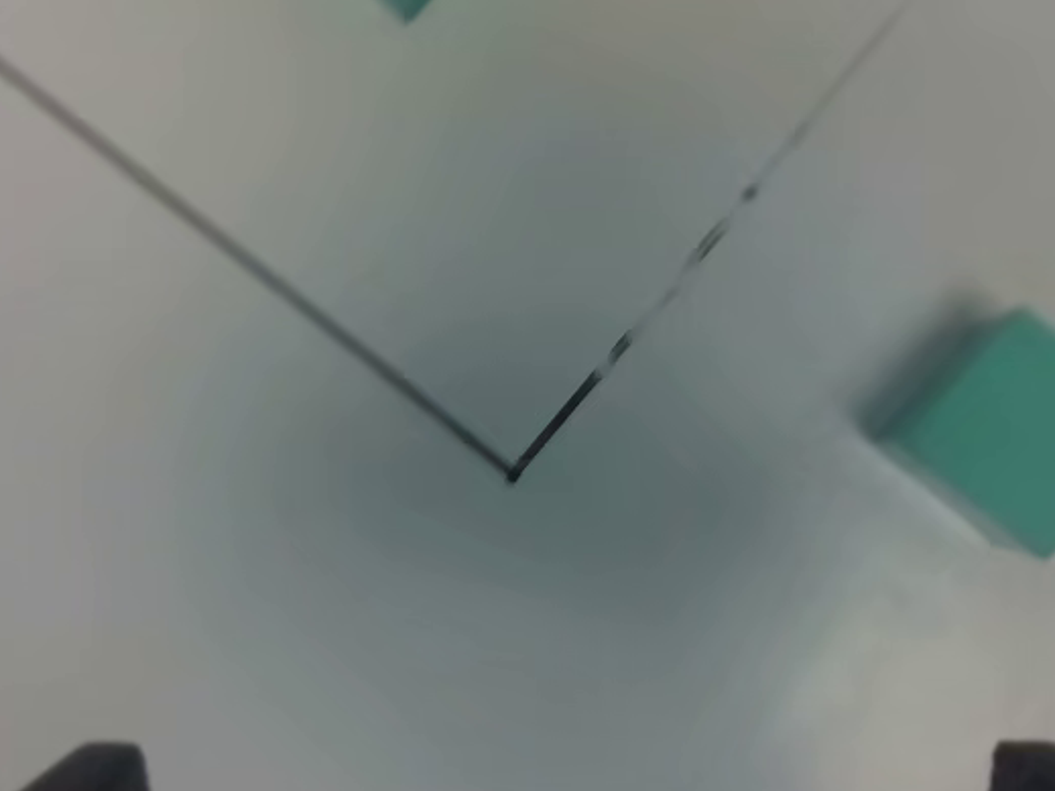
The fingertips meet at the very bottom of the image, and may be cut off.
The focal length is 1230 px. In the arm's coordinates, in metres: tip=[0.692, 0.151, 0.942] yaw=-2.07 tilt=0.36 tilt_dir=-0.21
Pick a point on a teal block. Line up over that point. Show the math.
Teal block: pixel (1025, 434)
Where the gripper would land: (638, 558)
Error right in the image ≈ 0.084 m
Error up in the image ≈ 0.032 m
Image right, in the arm's axes = (cos(yaw), sin(yaw)) = (cos(-2.07), sin(-2.07)) = (-0.479, -0.878)
Image up, in the arm's axes = (-sin(yaw), cos(yaw)) = (0.878, -0.479)
Move = error right * image right + error up * image up = 0.084 * (-0.479, -0.878) + 0.032 * (0.878, -0.479) = (-0.012, -0.089) m
Goal = tip + move = (0.692, 0.151) + (-0.012, -0.089) = (0.680, 0.062) m
Length of the move = sqrt((-0.012)^2 + (-0.089)^2) = 0.090 m
Already lined up (within 0.02 m)? 0.090 >= 0.02, so no
